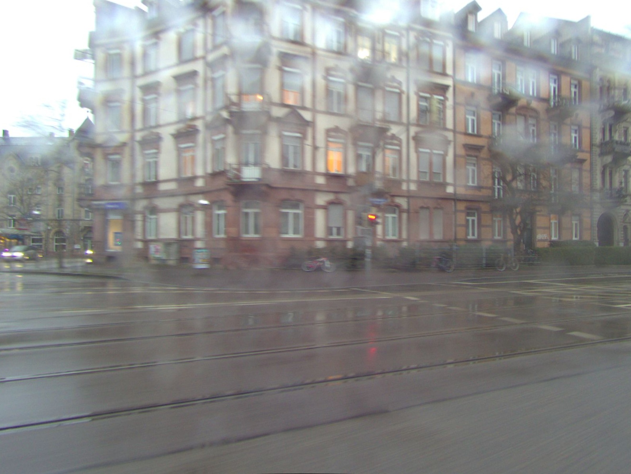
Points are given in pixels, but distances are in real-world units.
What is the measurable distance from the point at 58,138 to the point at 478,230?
2889 centimetres

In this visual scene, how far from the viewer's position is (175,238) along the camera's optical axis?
81.2ft

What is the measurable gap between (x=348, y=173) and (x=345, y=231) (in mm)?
3408

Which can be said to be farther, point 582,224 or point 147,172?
point 582,224

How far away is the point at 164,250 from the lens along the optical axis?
80.8ft

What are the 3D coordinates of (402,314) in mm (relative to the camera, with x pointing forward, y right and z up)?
(25354, 5667, -4847)

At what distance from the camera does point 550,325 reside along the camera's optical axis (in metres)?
7.40

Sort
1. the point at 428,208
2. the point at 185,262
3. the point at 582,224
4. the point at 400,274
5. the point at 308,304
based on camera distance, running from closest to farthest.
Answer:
the point at 308,304, the point at 400,274, the point at 185,262, the point at 428,208, the point at 582,224

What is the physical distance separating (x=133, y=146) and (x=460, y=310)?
25199 mm

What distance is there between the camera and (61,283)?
23887 mm

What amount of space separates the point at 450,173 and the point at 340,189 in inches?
349

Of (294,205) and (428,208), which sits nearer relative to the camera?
(294,205)

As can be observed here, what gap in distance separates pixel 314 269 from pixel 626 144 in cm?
3332

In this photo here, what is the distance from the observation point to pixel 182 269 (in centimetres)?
2094

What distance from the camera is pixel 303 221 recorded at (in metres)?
22.6

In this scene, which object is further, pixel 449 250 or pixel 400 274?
pixel 449 250

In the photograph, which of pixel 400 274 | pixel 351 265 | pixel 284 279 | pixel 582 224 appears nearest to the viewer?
pixel 284 279

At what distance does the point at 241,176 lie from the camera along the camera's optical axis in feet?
72.1

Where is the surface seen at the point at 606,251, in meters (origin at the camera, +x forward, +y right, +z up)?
(25.97, 19.18, -0.91)

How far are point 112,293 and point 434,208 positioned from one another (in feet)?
76.8

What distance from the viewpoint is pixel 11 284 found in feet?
74.6

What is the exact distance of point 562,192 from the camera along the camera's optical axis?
2416 centimetres

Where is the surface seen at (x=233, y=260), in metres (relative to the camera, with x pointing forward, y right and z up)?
(21.58, -4.57, -1.23)
